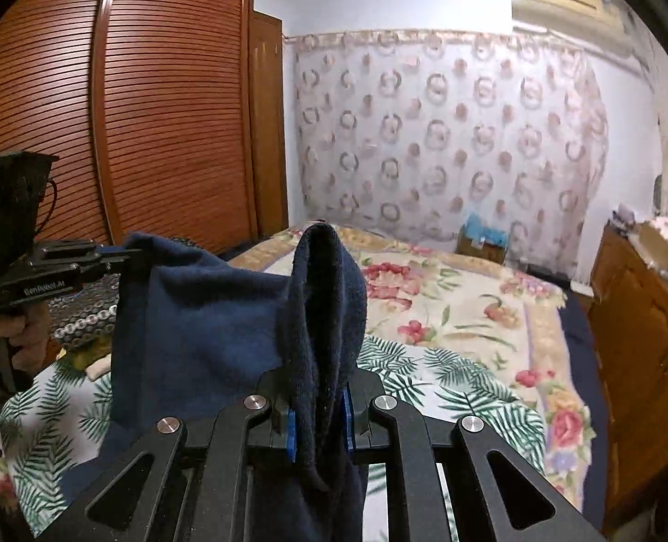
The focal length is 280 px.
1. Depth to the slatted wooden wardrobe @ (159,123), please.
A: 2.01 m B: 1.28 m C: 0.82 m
C
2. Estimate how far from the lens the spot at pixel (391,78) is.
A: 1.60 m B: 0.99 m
A
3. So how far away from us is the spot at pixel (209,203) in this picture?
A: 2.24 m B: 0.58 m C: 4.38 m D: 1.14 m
D
